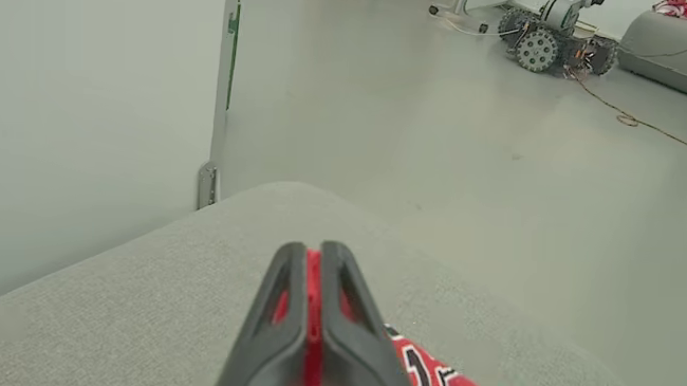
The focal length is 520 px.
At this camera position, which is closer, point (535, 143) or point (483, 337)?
point (483, 337)

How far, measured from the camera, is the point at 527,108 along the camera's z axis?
229.2 centimetres

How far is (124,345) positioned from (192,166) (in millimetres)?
512

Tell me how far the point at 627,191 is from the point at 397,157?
0.817 meters

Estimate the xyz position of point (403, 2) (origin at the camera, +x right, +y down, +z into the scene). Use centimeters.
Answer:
(36.7, -119.0, 337.6)

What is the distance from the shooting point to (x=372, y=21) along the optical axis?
288.1 centimetres

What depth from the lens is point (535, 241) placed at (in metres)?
1.445

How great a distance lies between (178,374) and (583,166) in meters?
1.870

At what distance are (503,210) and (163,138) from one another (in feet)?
3.535

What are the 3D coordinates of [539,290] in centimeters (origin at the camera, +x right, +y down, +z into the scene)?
(46.7, 23.4, 126.5)

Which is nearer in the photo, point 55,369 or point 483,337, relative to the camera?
point 55,369

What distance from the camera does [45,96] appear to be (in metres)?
0.588

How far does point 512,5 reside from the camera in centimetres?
333.3

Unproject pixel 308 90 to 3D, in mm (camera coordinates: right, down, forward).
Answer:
(-132, -373, 1916)

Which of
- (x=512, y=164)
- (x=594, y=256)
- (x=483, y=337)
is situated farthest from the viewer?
(x=512, y=164)

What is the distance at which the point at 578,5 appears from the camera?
2606 millimetres

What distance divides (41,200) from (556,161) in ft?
5.649

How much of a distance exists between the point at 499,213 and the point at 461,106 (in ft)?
2.433

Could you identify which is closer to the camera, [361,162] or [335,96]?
[361,162]

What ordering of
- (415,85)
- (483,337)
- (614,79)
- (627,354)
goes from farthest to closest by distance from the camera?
(614,79), (415,85), (627,354), (483,337)

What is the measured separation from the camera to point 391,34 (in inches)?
108.36

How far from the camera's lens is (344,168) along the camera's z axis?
59.64 inches

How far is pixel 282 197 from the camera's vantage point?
63.8 cm
